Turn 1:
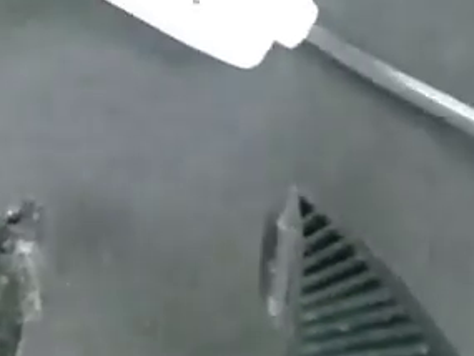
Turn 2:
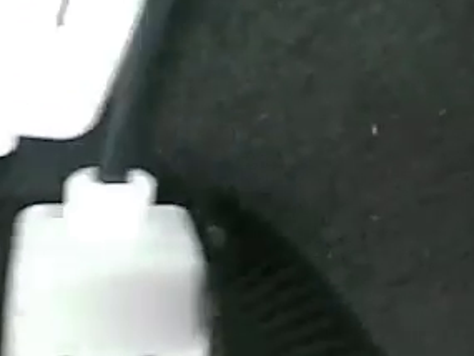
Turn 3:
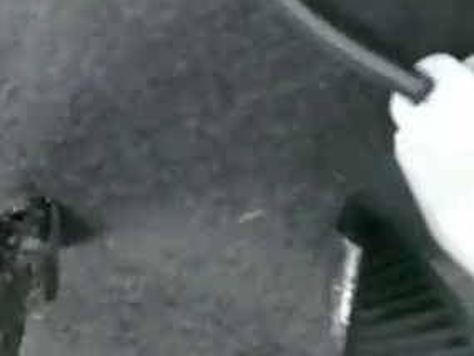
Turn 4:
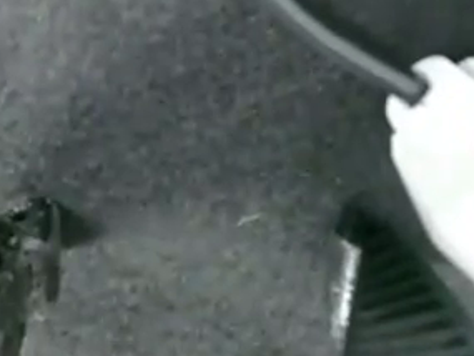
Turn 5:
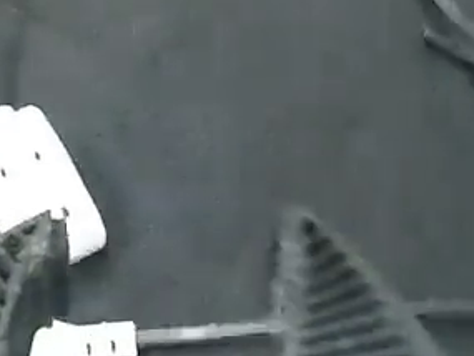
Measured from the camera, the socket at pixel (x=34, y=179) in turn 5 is 9.0 inches away.
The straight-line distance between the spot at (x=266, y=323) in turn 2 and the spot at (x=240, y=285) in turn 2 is 0.3 inches.
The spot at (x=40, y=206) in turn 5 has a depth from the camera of 8.9 inches.
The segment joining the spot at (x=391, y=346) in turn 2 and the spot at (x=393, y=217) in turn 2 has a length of 1.3 inches.
